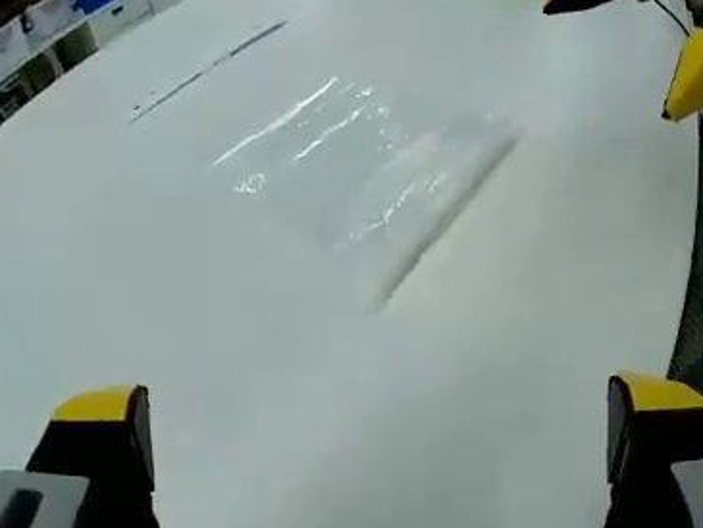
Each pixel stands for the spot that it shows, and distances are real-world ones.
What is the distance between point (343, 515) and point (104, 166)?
418 mm

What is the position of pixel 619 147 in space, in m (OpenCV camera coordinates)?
(0.208, -0.083, 0.257)

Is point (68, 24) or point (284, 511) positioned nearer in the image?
point (284, 511)

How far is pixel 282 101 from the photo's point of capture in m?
0.387

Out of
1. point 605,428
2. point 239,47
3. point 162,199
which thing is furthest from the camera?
point 239,47

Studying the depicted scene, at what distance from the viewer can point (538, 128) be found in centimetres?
28.9

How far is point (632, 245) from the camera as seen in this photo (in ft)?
0.683

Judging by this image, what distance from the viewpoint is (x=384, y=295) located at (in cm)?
23.0

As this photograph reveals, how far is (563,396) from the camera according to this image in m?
0.172

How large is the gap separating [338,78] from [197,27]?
470 mm

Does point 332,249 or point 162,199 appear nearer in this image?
point 332,249

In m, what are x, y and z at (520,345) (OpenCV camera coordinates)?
(0.085, 0.044, 0.194)

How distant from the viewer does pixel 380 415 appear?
190 millimetres

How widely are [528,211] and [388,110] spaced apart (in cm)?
16.2

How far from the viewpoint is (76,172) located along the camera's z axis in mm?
403

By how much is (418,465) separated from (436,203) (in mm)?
164

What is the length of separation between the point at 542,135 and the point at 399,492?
0.875 feet

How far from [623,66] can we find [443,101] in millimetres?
213

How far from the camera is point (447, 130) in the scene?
1.007 ft

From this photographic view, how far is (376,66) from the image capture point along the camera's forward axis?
0.397 m

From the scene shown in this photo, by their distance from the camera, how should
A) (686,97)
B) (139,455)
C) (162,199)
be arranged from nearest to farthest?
1. (139,455)
2. (686,97)
3. (162,199)

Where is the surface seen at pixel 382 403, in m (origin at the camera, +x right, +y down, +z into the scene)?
(0.014, 0.069, 0.193)

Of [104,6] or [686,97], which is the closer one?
[686,97]
